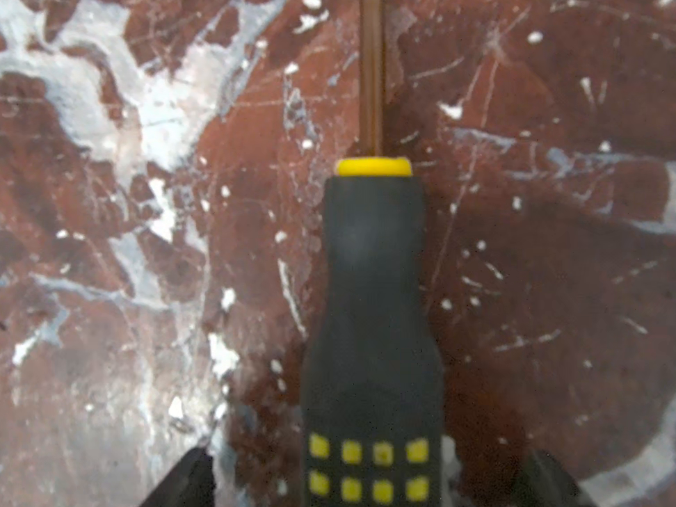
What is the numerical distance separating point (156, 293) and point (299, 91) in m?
0.05

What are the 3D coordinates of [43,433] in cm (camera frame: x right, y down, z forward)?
(-6.6, 3.7, 11.5)

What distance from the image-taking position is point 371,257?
3.22 inches

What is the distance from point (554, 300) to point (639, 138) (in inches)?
1.35

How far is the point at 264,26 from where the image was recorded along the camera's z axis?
0.312 feet

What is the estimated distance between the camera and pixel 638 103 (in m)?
0.09

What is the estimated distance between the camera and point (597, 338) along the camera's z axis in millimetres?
95

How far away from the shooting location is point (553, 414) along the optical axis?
0.10 m

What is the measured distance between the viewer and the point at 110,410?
0.367 feet

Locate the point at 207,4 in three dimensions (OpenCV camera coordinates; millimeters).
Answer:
(-27, -49, 96)

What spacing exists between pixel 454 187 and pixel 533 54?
0.03 metres

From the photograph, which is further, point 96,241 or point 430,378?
point 96,241

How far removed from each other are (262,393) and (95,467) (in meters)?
0.04

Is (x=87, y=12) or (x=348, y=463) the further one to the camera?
(x=87, y=12)

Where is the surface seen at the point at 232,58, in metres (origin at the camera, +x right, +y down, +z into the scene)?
(-0.022, -0.039, 0.097)

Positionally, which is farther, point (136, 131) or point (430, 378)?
point (136, 131)

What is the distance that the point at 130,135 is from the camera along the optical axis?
10.2 cm

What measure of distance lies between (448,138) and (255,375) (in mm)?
63

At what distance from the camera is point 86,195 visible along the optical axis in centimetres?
10.6

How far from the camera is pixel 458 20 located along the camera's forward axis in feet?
0.29

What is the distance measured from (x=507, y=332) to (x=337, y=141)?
5.1 cm
